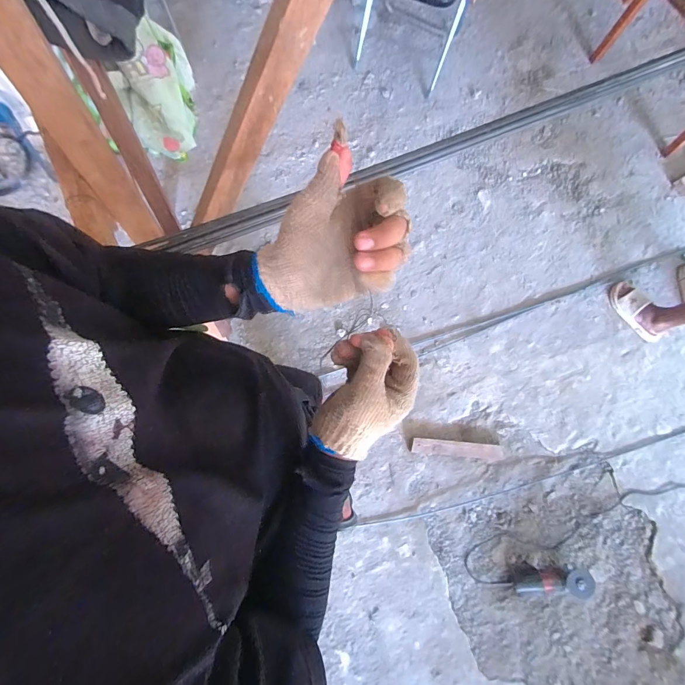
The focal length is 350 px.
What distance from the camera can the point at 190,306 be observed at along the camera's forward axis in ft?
1.146

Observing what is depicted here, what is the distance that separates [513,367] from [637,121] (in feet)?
5.030

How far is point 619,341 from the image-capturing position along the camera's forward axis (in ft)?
4.931

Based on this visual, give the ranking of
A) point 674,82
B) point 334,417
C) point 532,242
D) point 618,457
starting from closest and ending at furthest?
point 334,417 < point 618,457 < point 532,242 < point 674,82

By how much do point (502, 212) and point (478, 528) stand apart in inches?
54.84

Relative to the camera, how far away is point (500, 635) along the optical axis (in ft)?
4.140

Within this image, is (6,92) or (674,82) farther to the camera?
(674,82)

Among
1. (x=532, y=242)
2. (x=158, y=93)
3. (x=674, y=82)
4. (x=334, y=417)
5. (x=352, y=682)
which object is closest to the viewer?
(x=334, y=417)

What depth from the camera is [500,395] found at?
4.763 feet

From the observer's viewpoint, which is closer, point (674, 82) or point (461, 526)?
point (461, 526)

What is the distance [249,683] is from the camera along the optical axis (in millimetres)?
245

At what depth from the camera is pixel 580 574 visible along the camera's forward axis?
1.259 m

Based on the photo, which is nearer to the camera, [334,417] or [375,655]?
[334,417]

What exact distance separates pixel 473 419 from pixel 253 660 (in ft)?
4.256

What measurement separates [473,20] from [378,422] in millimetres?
2576

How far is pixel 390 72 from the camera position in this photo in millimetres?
1822

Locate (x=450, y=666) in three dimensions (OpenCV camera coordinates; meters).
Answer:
(0.377, 1.131, 1.219)

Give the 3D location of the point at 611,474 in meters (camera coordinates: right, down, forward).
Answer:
(1.079, 0.531, 1.397)

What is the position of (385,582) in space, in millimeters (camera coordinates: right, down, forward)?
(158, 884, 1285)

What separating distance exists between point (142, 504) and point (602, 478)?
5.669 ft

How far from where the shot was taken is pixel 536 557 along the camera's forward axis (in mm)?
1301

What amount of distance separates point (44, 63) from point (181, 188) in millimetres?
1406

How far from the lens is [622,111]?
1.819m
